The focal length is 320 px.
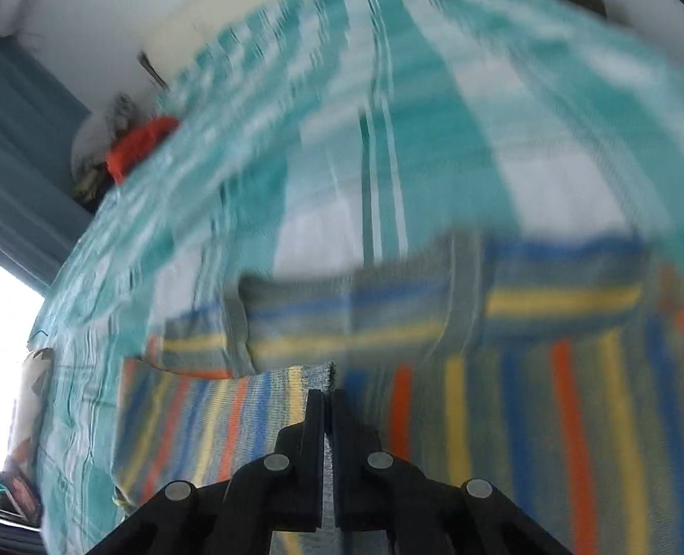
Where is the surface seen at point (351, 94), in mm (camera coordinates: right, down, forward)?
(13, -218, 331)

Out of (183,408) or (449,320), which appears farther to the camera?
(183,408)

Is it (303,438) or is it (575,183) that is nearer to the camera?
(303,438)

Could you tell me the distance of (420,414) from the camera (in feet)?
0.404

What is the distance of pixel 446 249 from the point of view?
0.156 m

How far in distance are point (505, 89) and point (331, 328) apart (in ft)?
0.800

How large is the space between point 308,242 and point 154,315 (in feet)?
0.558

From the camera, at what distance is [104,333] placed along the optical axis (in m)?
0.308

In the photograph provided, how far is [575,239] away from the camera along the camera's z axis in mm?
123

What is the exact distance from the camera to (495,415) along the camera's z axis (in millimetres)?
108

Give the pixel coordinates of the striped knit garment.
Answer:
(551, 390)

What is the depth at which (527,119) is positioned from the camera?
18.2 cm

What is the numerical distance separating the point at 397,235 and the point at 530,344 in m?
0.095

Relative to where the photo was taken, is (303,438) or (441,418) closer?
(303,438)

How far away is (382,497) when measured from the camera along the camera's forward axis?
0.063 metres

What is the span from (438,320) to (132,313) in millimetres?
309

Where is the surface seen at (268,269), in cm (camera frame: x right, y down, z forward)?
(-5.2, -0.6, 21.9)

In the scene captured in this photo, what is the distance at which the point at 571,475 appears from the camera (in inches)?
3.11
